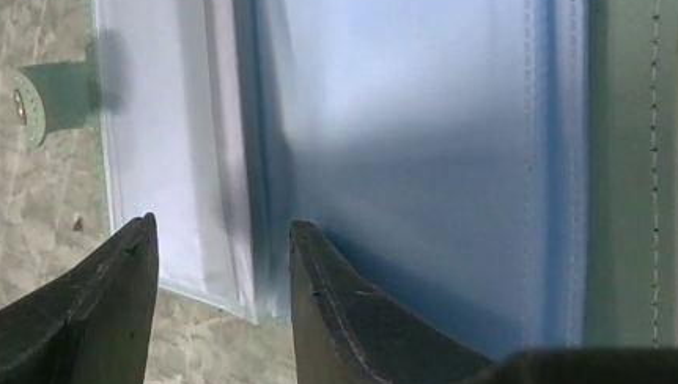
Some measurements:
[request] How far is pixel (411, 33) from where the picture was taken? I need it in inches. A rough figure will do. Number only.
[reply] 5
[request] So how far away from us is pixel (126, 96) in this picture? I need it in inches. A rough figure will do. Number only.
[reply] 7
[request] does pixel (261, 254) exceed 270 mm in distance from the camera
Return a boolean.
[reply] false
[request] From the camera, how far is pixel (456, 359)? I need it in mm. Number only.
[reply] 78
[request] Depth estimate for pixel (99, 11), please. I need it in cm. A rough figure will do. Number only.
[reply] 18
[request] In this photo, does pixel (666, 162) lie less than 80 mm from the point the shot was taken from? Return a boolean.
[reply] false
